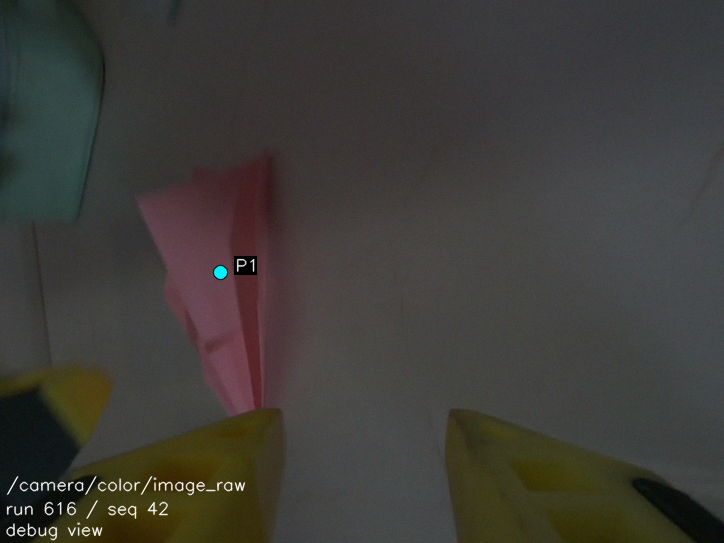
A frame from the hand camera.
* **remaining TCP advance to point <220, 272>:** 0.181 meters
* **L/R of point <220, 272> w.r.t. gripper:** left
